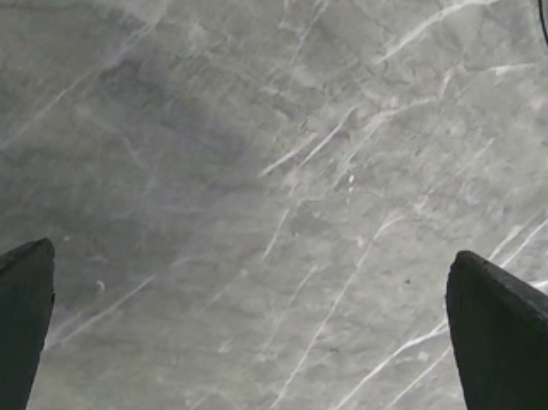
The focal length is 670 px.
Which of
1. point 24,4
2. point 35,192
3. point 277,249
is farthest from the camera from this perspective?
point 277,249

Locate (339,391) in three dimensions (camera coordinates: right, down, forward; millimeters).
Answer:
(29, 84, 307)

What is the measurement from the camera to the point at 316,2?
0.684 ft

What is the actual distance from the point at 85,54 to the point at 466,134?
0.16 meters

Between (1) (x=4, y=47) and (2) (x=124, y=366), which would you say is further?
(2) (x=124, y=366)

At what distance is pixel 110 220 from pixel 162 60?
0.171ft

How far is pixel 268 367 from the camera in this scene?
276 mm

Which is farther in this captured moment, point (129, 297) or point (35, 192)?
point (129, 297)

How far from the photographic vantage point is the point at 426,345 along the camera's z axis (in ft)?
1.06

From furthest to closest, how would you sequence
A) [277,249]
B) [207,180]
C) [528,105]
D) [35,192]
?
[528,105]
[277,249]
[207,180]
[35,192]

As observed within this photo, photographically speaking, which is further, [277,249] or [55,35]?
[277,249]

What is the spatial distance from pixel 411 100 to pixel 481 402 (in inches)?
5.65

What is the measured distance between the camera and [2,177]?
185mm

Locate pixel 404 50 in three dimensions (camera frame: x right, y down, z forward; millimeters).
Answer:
(46, -54, 235)

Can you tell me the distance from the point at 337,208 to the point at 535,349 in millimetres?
157

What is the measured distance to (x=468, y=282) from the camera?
13.3cm

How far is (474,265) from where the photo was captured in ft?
0.43

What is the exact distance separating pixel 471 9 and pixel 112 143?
0.14 metres

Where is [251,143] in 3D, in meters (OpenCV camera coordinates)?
(-0.007, -0.020, 0.221)

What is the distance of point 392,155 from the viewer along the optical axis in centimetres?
25.5

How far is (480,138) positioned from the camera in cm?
27.6

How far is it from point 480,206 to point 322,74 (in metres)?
0.11

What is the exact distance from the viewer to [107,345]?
0.754 feet
